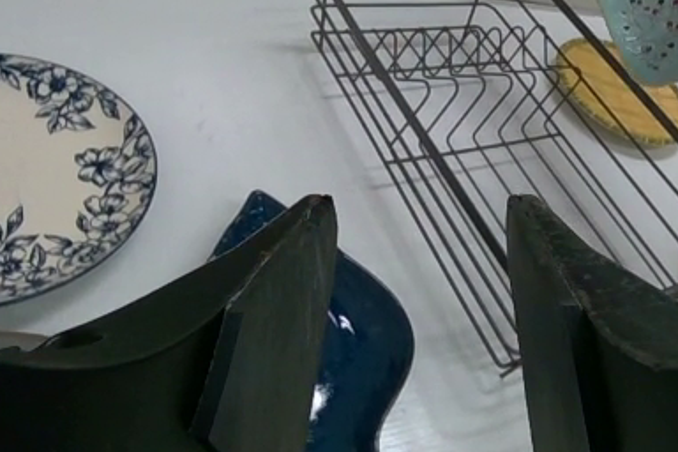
Of the blue-floral white round plate at [18, 168] and the dark blue plate at [366, 345], which do my fingertips lie closer to? Answer in a sentence.
Pretty sure it's the dark blue plate.
